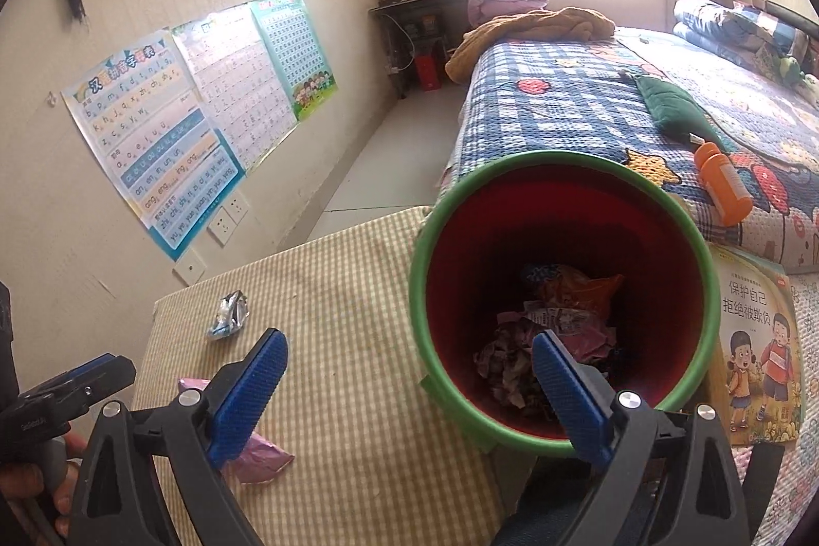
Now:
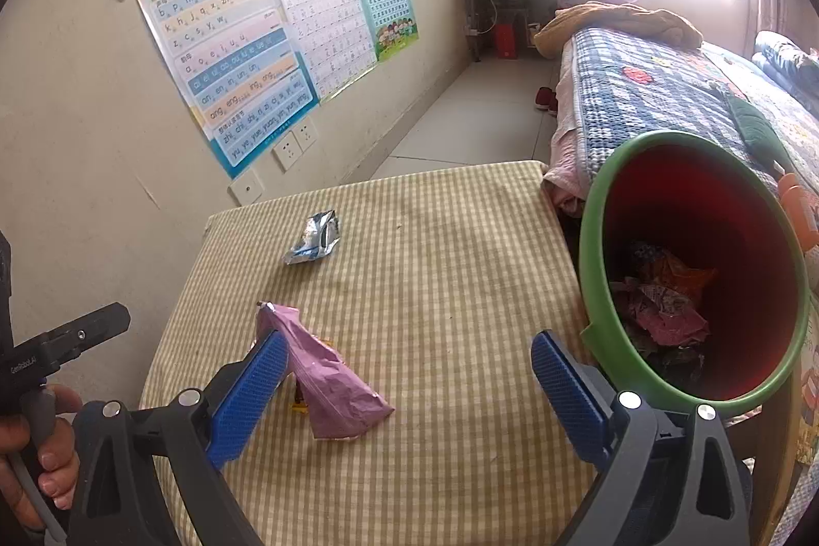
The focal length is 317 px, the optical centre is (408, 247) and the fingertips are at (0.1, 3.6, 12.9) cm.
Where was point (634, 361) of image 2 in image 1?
[462, 408]
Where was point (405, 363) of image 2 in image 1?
[300, 417]
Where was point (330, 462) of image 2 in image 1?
[256, 501]
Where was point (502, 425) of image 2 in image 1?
[380, 465]
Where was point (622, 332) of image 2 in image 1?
[447, 382]
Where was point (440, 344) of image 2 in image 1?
[326, 398]
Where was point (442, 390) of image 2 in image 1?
[329, 437]
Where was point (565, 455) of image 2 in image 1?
[442, 490]
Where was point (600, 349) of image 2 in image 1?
[438, 397]
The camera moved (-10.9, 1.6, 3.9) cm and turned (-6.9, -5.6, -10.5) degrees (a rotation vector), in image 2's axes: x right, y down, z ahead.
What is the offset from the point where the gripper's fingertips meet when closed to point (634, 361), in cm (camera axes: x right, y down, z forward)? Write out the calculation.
Match in image 1: (462, 408)
Lens distortion: too large to triangulate
Depth ≈ 15.5 cm
Right of the camera ≈ 14.4 cm
Down from the camera ≈ 7.3 cm
Offset = (right, down, depth) - fingertips = (14.4, 7.3, 15.5) - (0.1, 3.6, 12.9) = (14.3, 3.7, 2.6) cm
Between the fingers? no
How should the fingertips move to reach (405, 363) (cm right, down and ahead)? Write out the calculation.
Match in image 1: (300, 417)
Lens distortion: too large to triangulate
Depth ≈ 27.4 cm
Right of the camera ≈ -0.3 cm
Down from the camera ≈ 10.5 cm
Offset = (right, down, depth) - fingertips = (-0.3, 10.5, 27.4) - (0.1, 3.6, 12.9) = (-0.4, 6.9, 14.5) cm
Between the fingers? no
